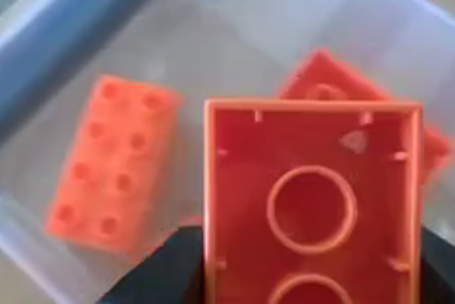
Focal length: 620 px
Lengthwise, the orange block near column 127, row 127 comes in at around 0.063 m.
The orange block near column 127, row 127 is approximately 0.035 m in width.
